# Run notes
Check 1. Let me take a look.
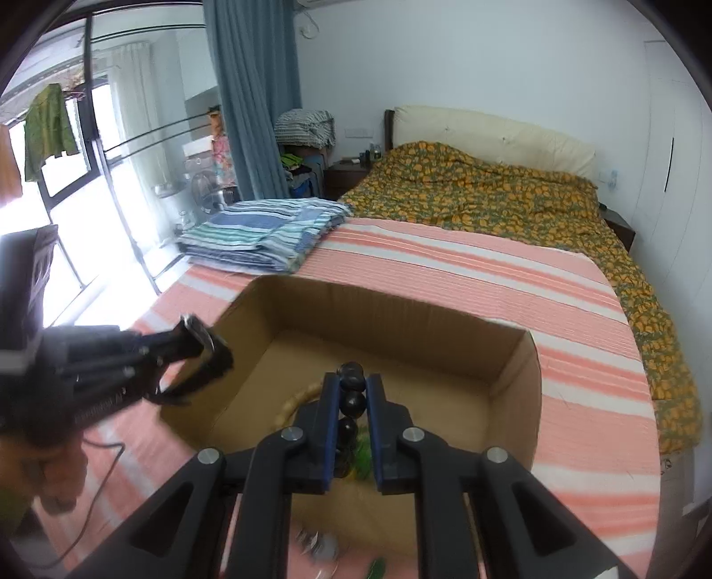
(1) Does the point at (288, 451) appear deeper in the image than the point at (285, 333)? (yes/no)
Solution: no
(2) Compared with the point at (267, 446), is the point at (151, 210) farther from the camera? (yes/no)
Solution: yes
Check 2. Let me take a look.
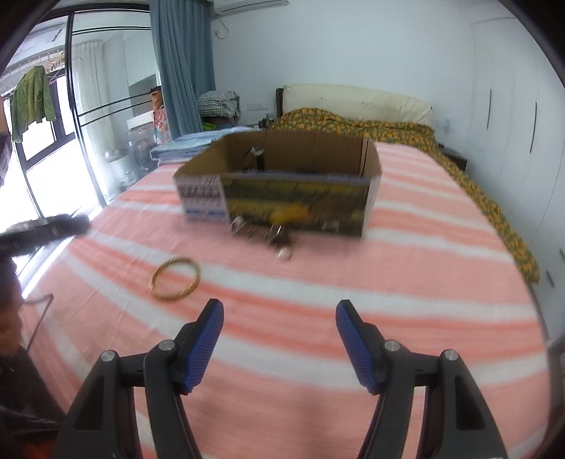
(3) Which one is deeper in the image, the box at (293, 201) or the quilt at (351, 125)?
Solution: the quilt
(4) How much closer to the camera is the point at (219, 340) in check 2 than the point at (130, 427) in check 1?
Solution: 6.7 centimetres
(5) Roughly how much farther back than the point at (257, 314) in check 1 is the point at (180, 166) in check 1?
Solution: approx. 182.5 centimetres
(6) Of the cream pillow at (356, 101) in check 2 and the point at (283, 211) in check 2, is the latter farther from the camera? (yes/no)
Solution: no
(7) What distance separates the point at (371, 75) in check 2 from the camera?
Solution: approx. 160.1 centimetres
